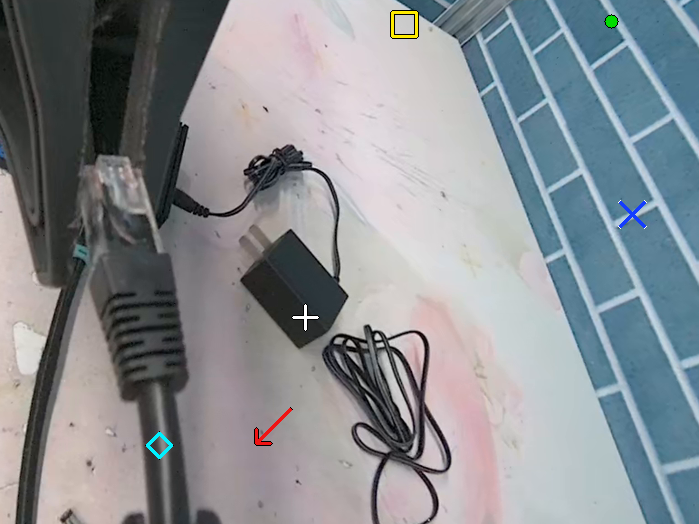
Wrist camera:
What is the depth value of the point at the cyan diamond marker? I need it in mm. 89 millimeters
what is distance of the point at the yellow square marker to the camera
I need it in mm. 696 millimeters
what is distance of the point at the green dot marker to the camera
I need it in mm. 700 millimeters
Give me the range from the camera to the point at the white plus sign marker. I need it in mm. 341 millimeters
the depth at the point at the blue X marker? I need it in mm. 635 millimeters
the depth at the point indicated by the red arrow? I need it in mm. 305 millimeters
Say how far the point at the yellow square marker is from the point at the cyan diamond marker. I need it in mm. 669 millimeters
